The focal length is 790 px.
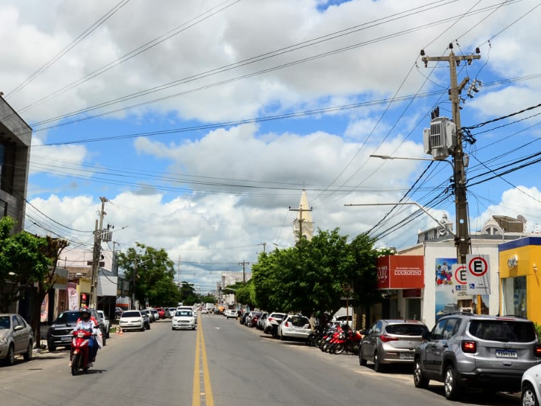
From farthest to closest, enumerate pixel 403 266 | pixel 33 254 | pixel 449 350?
1. pixel 403 266
2. pixel 33 254
3. pixel 449 350

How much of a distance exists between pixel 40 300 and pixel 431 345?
19074 mm

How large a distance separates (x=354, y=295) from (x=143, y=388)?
29.4m

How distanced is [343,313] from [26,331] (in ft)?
142

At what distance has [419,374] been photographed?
18.5m

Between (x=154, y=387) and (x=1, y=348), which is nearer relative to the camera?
(x=154, y=387)

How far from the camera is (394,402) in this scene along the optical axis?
15.2 meters

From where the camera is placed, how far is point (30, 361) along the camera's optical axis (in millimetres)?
25942

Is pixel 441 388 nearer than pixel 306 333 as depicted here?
Yes

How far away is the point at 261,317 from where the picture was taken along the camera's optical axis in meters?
69.0

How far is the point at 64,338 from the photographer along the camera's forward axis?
3115 centimetres

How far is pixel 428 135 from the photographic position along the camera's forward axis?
77.9 feet

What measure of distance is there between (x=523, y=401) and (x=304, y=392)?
444 centimetres

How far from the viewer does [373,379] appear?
2112 centimetres

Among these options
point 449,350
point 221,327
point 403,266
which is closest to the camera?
point 449,350

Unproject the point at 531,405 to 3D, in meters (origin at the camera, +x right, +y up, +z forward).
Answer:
(4.32, -3.35, 13.46)

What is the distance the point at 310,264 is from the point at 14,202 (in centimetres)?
1835

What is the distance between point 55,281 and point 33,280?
10.8 m

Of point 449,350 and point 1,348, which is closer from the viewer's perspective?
point 449,350

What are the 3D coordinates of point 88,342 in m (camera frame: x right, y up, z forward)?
(-4.58, -3.49, 19.65)

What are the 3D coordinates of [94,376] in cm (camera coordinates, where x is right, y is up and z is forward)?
(-426, -419, 1903)

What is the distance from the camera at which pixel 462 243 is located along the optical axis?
73.4 feet

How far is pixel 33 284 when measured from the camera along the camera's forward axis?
3243 centimetres
